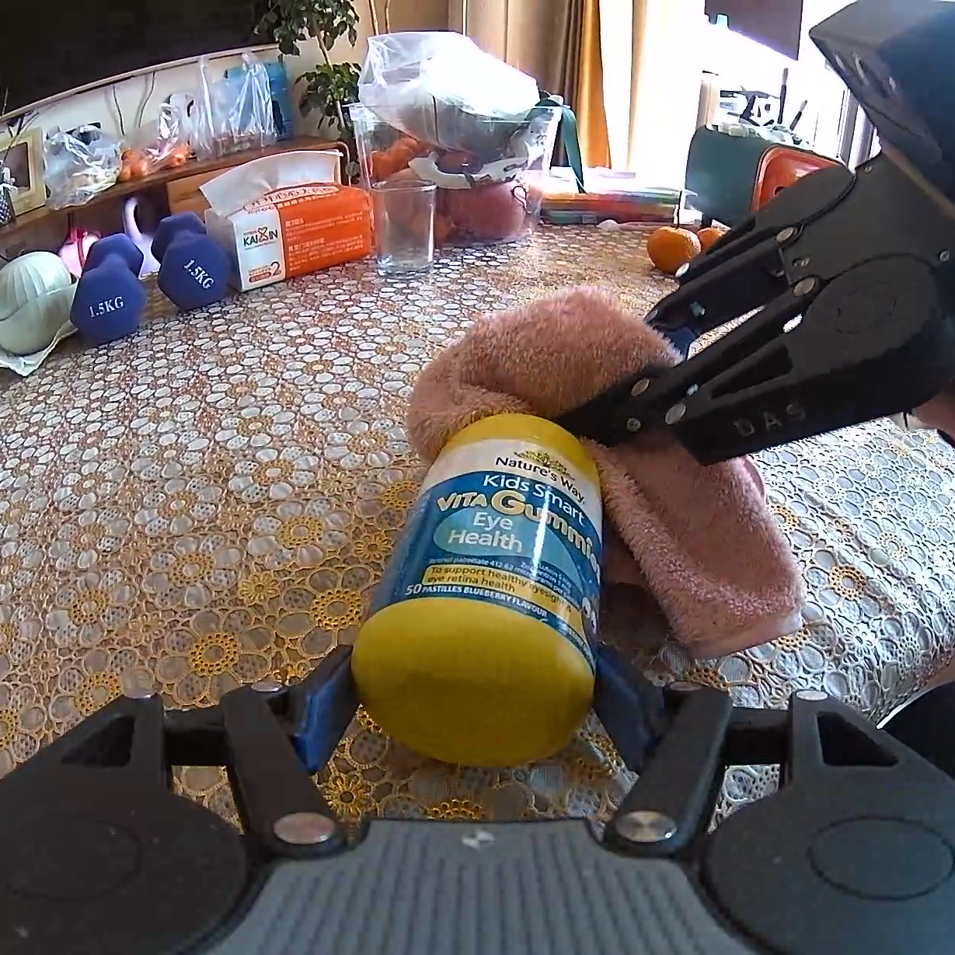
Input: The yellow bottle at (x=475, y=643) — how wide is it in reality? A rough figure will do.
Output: 6 centimetres
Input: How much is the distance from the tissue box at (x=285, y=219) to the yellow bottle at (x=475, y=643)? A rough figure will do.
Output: 44 centimetres
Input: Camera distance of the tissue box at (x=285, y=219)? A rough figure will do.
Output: 43 centimetres
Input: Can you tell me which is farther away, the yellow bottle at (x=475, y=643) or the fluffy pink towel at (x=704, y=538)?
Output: the fluffy pink towel
